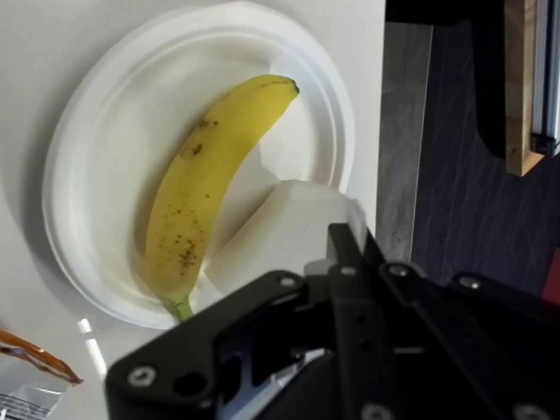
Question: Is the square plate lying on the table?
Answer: The plate is round, not square.

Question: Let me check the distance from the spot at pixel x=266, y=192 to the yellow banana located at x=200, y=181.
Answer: 3.2 in.

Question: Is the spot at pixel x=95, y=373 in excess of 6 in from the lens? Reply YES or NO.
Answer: YES.

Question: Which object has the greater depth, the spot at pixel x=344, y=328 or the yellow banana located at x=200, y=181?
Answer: The yellow banana located at x=200, y=181.

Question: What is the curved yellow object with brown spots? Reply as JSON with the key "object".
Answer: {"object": "banana"}

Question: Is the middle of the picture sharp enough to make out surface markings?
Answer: Yes, fairly sharp.

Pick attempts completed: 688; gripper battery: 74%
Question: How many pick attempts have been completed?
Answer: 688 pick attempts have been completed.

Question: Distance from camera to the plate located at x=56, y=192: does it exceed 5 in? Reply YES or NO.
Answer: YES.

